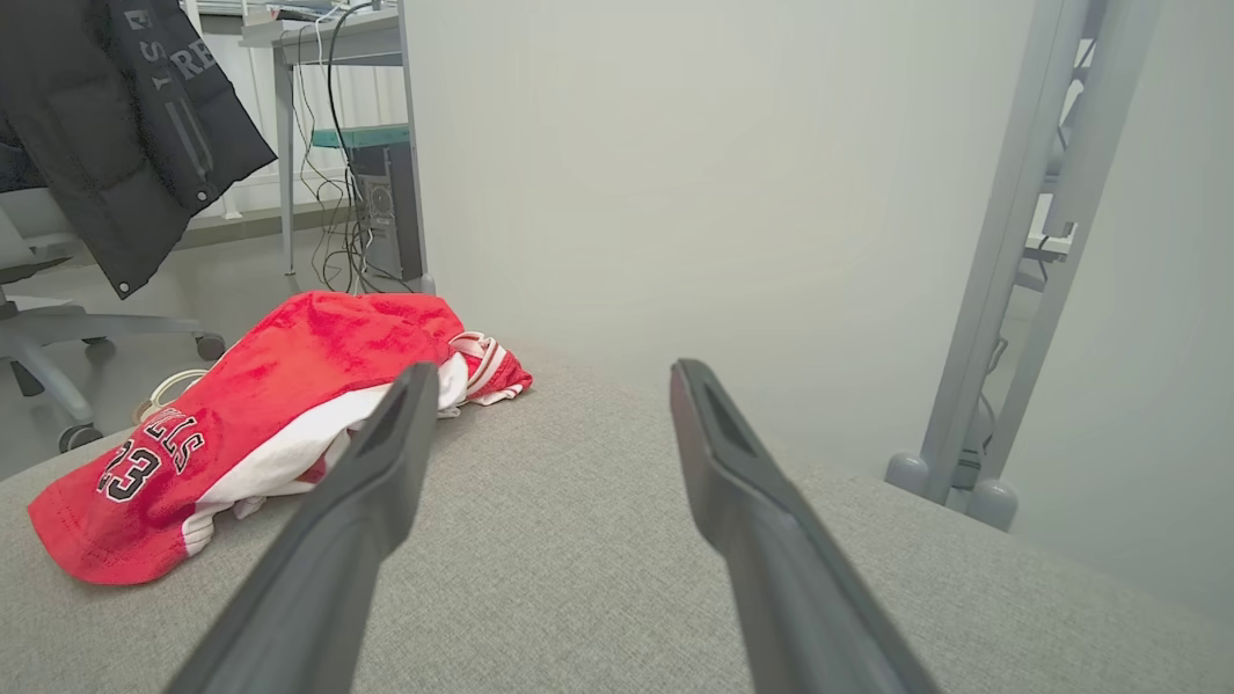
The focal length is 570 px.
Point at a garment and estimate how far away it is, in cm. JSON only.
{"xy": [246, 439], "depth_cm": 30.6}
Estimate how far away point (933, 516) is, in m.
0.33
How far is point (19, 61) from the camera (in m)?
0.84
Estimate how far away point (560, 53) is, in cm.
77.6
